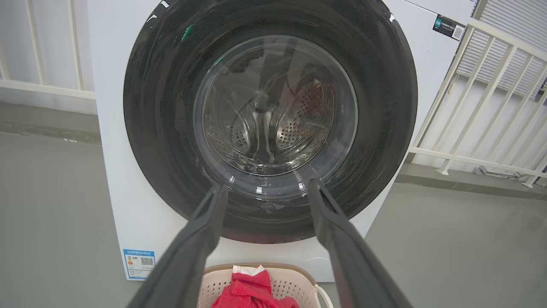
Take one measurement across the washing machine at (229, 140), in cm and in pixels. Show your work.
True size ≈ 51.3 cm
Edges: (102, 140), (412, 140)
Size in the image = 412 − 102 = 310 px
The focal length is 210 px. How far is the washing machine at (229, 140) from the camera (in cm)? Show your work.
Depth = focal length × true size ÷ size in the image = 210 × 51.3 ÷ 310 = 34.8 cm
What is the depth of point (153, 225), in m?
0.410
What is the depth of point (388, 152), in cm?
36.2
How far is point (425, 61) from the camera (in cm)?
34.6
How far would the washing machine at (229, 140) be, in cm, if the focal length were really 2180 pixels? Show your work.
Depth = focal length × true size ÷ size in the image = 2180 × 51.3 ÷ 310 = 360.8 cm
